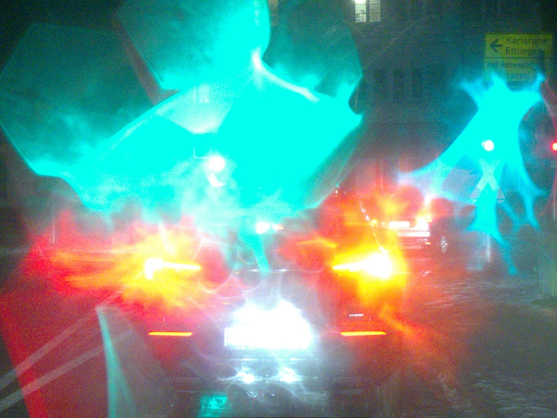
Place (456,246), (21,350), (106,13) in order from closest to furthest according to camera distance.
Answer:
1. (21,350)
2. (456,246)
3. (106,13)

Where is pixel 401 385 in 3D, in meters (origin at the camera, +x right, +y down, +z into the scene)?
(0.76, 1.08, 7.36)

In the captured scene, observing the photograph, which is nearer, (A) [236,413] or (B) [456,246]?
(A) [236,413]

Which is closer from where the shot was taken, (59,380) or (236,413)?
(236,413)

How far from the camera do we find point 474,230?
83.3ft

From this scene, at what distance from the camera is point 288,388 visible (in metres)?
7.19

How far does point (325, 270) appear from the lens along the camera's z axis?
7276mm

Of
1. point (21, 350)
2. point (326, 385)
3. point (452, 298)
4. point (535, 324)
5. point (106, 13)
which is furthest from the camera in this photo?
point (106, 13)

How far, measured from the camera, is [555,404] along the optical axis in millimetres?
8317

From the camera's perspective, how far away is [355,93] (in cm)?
4783

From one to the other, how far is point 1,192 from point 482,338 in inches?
1574

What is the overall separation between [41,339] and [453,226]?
14150 millimetres

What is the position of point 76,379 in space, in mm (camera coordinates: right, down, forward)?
(-1696, 1425, 10021)

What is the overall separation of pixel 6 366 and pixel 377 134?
37.6 metres

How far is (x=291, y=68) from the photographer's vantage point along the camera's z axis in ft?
159

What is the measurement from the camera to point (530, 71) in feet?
82.5

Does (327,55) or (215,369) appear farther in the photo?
(327,55)

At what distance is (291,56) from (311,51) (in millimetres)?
833

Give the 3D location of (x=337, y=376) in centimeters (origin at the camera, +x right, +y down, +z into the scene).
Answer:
(36, 100, 719)

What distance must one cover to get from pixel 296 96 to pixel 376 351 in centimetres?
4148

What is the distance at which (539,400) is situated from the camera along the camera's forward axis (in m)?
8.36

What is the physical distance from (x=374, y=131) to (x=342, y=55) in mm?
3297

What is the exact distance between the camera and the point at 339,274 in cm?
733
